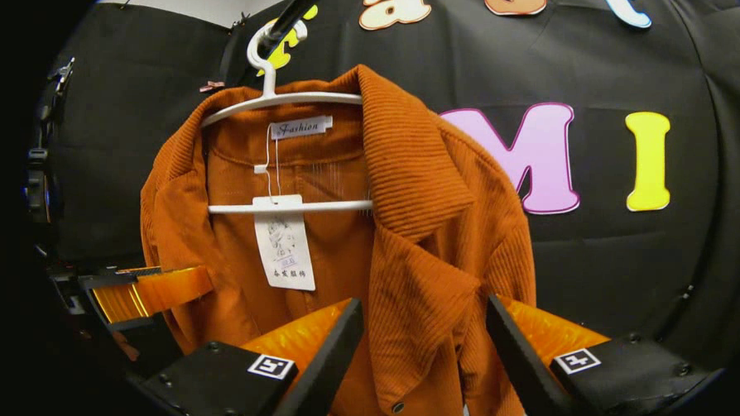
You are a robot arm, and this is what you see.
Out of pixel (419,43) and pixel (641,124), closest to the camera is pixel (641,124).
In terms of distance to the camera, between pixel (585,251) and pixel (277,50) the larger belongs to pixel (277,50).
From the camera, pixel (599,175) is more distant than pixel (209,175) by 22 cm.
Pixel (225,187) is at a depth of 21 cm.
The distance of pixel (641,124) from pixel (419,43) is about 64 cm.
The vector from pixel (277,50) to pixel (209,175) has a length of 83 cm.
